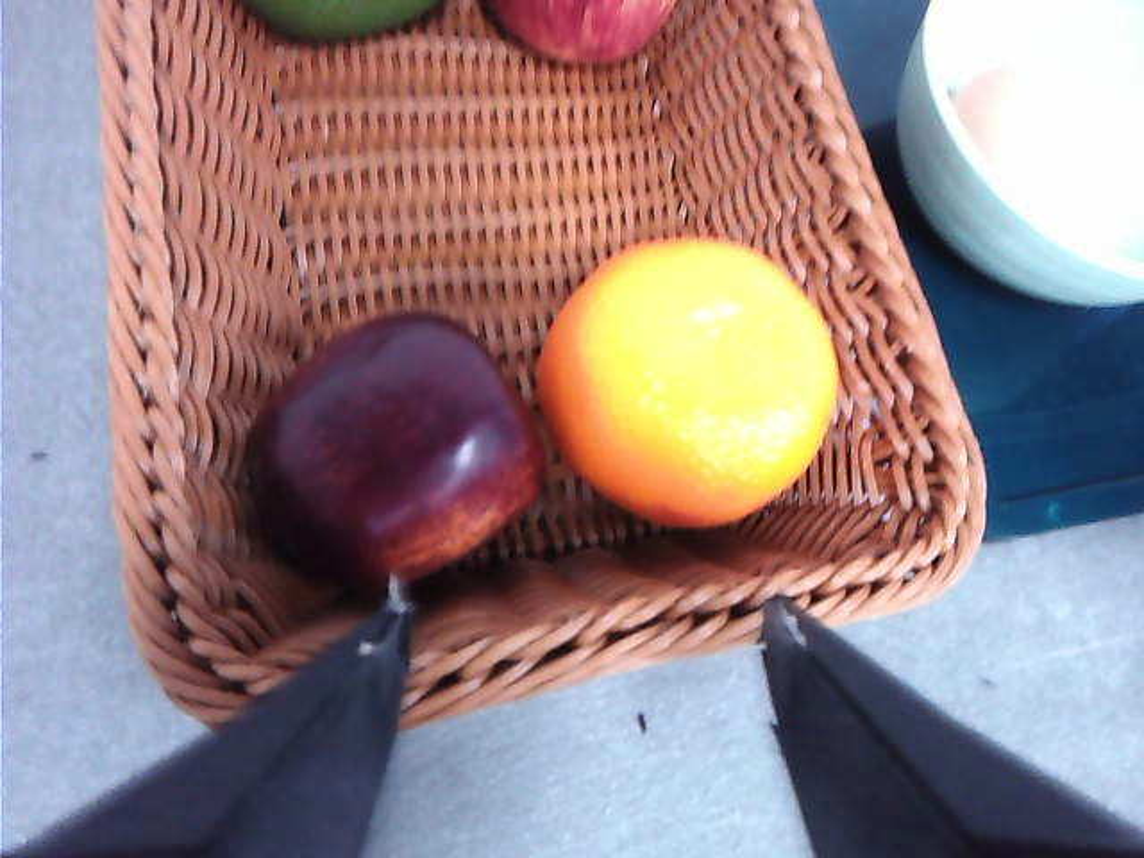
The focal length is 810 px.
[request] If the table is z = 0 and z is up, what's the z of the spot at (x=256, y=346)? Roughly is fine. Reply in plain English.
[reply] It's 3 cm up.
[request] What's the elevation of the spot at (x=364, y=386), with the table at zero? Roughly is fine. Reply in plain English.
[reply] Its height is 7 cm.
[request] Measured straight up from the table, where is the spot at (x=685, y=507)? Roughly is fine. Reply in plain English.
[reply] Its height is 5 cm.
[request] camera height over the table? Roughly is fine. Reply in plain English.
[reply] It's 24 cm up.
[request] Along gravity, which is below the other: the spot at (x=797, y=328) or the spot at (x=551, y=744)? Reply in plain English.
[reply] It's the spot at (x=551, y=744).
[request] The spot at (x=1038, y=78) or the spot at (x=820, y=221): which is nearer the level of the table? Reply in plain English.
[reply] It's the spot at (x=1038, y=78).
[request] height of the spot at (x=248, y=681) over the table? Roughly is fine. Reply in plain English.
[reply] It's 7 cm up.
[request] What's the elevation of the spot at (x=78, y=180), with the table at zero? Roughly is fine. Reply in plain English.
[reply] Its height is 0 cm.
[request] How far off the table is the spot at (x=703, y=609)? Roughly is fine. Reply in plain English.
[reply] Its height is 6 cm.
